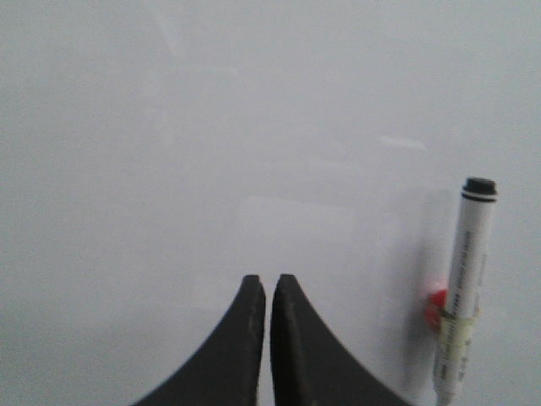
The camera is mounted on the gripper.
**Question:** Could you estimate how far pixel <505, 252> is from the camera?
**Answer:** 22.3 centimeters

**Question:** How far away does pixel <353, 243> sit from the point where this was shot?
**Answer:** 21.5 centimeters

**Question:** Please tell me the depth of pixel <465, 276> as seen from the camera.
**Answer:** 21.4 centimeters

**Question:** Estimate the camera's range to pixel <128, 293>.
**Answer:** 20.7 centimeters

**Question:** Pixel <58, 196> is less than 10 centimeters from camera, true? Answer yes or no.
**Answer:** no

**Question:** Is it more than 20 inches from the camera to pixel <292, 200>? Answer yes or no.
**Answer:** no

